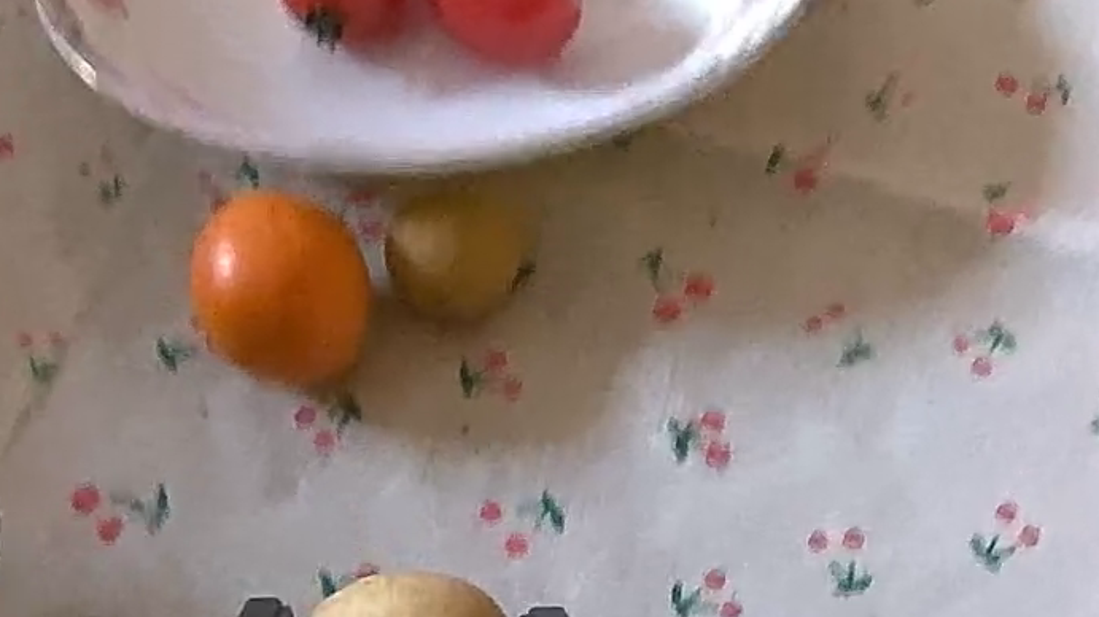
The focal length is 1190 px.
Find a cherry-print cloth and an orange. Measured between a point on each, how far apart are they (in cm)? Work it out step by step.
Cherry-print cloth: at (1063, 353), depth ~ 21.2 cm
Orange: at (275, 261), depth ~ 20.7 cm
Gap across the image ~ 15.5 cm
Depth gap = 21.2 - 20.7 = 0.5 cm
Total distance = sqrt(gap across the image**2 + depth gap**2) = sqrt(15.5**2 + 0.5**2) = 15.5 cm
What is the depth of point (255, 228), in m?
0.211
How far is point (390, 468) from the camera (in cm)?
21.7
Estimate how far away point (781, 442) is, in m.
0.210
